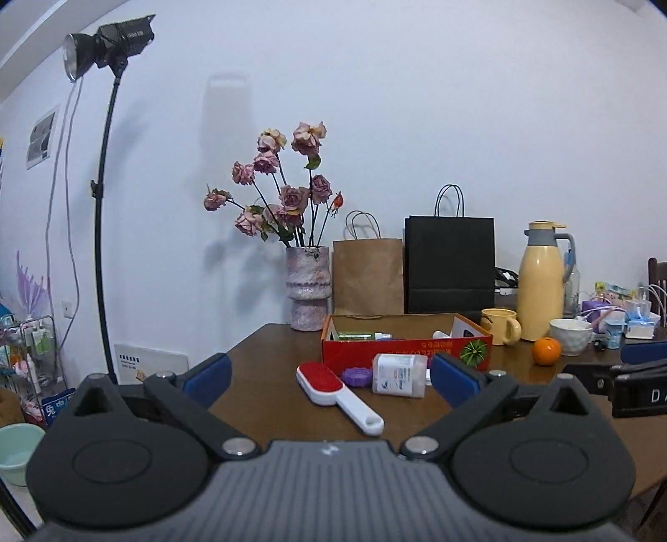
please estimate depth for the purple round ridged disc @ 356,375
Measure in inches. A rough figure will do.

About 20in

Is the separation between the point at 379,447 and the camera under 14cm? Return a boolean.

True

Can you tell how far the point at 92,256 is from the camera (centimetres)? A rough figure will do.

About 111cm

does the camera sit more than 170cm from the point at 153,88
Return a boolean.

False

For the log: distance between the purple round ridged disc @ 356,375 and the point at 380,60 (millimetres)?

About 1010mm

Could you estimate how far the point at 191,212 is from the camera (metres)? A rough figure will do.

About 1.03m

